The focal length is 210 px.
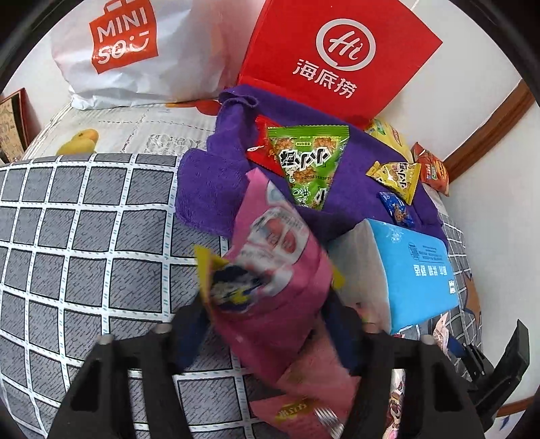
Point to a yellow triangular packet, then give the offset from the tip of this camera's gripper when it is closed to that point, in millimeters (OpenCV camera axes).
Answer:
(398,175), offset (199, -124, 128)

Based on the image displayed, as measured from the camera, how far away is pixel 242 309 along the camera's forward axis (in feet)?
0.311

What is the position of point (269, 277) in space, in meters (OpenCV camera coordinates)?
(0.001, 0.018, 0.089)

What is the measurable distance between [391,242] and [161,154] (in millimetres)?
214

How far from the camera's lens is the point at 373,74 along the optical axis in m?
0.199

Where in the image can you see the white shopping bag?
(135,51)

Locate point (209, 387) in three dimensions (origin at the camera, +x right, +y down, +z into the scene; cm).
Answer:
(-3.6, 9.6, 10.1)

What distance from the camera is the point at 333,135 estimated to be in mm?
149

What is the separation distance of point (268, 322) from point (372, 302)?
76mm

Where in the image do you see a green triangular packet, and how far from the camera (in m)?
(307, 161), 0.161 m

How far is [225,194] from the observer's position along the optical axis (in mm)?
129

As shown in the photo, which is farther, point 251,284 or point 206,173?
point 206,173

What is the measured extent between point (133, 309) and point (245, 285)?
8.0 centimetres

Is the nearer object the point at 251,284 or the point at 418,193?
the point at 251,284

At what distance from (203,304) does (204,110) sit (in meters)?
0.243

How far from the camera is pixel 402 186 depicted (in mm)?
263

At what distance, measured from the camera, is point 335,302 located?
9.4 centimetres

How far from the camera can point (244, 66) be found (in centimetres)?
20.8

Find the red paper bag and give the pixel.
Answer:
[337,54]

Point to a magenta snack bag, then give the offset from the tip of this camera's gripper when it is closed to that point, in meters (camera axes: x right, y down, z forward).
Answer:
(270, 287), offset (0.002, -0.012, -0.042)

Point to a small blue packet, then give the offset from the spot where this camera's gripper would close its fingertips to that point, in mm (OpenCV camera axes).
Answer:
(397,207), offset (179, -72, 111)

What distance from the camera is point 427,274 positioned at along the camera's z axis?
0.136 m

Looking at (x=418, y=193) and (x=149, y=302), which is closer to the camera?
(x=149, y=302)
